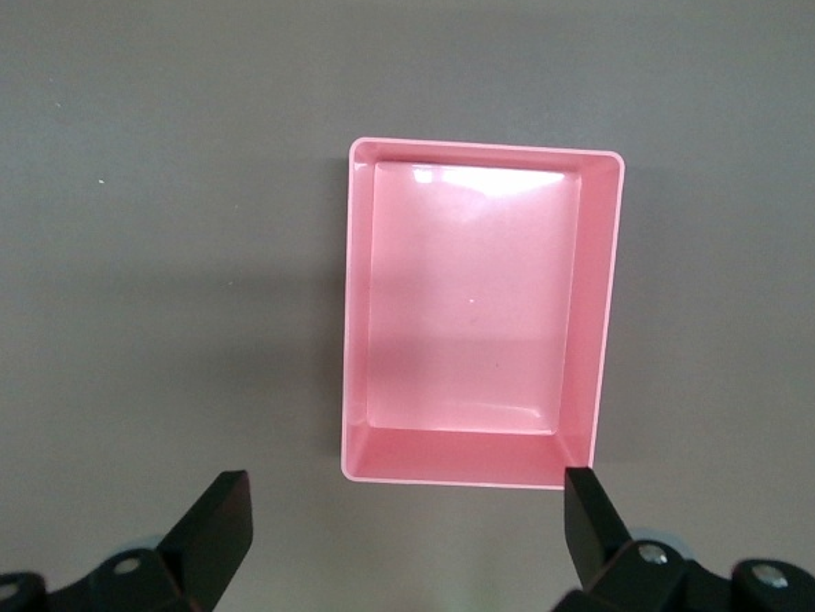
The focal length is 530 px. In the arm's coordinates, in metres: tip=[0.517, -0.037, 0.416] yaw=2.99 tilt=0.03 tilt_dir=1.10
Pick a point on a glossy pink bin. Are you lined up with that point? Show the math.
Glossy pink bin: pixel (484, 244)
Going straight down, the gripper lands at: (433, 282)
Gap right in the picture ≈ 0.056 m
Gap up in the picture ≈ 0.041 m
Picture right, in the arm's axes = (cos(yaw), sin(yaw)) = (cos(2.99), sin(2.99)) = (-0.989, 0.151)
Picture up, in the arm's axes = (-sin(yaw), cos(yaw)) = (-0.151, -0.989)
Move = gap right × picture right + gap up × picture up = 0.056 × (-0.989, 0.151) + 0.041 × (-0.151, -0.989) = (-0.062, -0.032) m
New position = tip + move = (0.517, -0.037) + (-0.062, -0.032) = (0.455, -0.069) m
Distance to move = √((-0.062)² + (-0.032)²) = 0.070 m
Lined up (within 0.02 m)? 0.070 ≥ 0.02, so no
